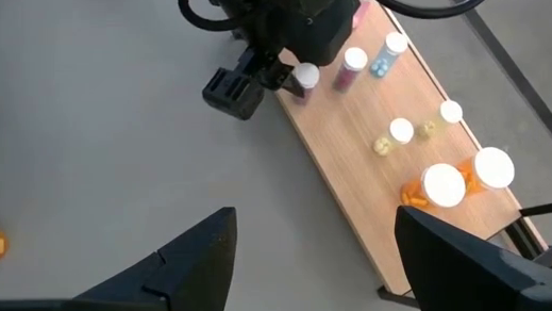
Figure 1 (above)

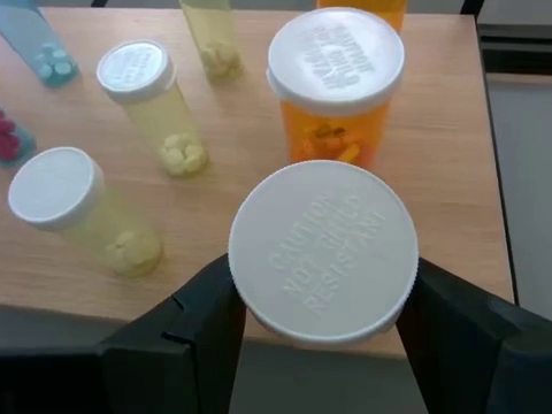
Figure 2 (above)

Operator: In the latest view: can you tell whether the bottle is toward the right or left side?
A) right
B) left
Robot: B
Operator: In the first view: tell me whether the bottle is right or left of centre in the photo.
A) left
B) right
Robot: B
